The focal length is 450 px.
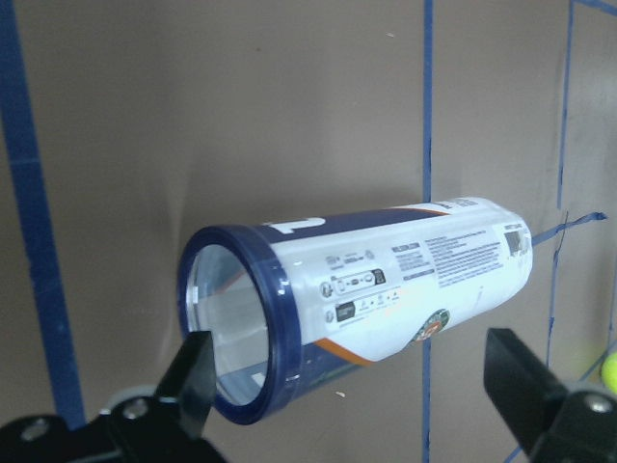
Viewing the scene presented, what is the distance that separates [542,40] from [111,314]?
1.379 ft

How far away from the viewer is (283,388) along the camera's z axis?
156 millimetres

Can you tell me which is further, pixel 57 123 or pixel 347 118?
pixel 347 118

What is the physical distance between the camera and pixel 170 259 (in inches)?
7.94

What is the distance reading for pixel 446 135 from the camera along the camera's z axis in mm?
330

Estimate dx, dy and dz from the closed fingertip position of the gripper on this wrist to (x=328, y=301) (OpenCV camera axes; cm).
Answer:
(-0.7, -1.3, 0.4)

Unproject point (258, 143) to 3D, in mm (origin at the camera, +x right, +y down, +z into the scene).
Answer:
(-29, -43, 224)

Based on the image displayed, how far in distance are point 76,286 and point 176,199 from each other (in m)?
0.054

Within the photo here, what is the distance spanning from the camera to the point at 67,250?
0.569 ft

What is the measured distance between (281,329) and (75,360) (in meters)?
0.093

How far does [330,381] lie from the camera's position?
0.178 meters

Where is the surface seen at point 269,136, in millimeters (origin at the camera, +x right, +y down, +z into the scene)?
(-24, -47, 228)

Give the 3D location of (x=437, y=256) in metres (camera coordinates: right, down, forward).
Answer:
(0.057, 0.012, 0.213)

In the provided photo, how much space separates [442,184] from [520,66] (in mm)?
146

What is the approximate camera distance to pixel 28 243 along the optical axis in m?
0.165

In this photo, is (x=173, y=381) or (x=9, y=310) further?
(x=9, y=310)

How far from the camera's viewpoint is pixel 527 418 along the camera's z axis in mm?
115

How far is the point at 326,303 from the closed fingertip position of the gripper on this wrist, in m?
0.015

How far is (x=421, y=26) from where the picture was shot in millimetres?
295

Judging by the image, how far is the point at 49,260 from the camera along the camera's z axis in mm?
170

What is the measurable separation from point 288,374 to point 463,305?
11.3cm

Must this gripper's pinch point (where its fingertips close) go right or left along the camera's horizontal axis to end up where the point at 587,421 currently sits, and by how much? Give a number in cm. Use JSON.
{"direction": "right", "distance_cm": 4.5}

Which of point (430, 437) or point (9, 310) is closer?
point (9, 310)

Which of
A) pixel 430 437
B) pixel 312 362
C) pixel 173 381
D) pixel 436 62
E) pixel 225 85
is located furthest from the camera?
pixel 430 437

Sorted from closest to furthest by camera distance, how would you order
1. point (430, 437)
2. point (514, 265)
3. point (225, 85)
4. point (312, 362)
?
1. point (312, 362)
2. point (225, 85)
3. point (514, 265)
4. point (430, 437)

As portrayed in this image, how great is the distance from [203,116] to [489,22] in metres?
0.258

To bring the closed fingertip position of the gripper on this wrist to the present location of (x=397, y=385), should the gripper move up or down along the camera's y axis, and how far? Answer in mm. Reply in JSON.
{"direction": "down", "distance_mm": 76}
